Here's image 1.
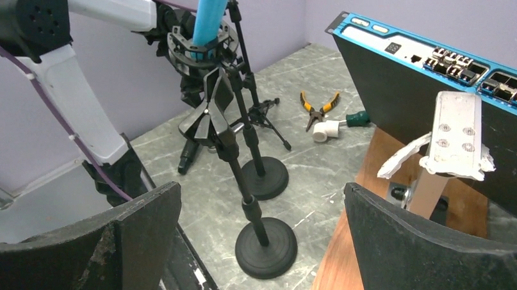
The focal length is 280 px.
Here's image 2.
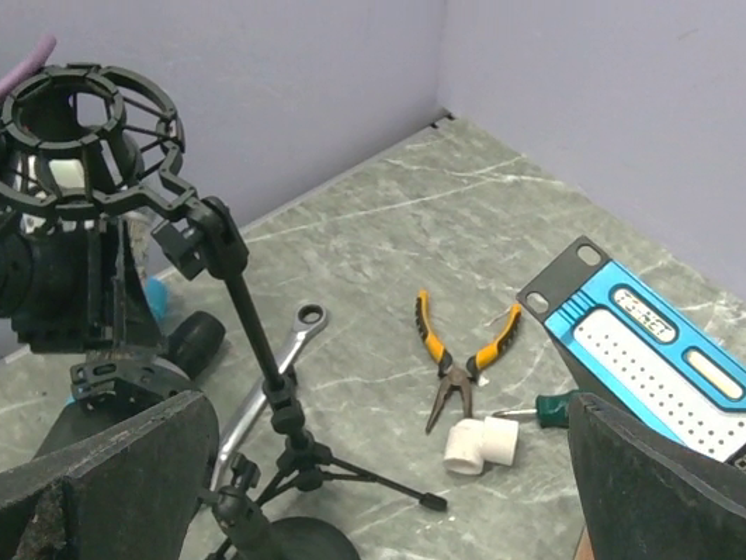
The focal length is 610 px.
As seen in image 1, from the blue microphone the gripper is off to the right.
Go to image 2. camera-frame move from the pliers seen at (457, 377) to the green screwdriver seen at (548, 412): 8 centimeters right, 3 centimeters down and 3 centimeters back
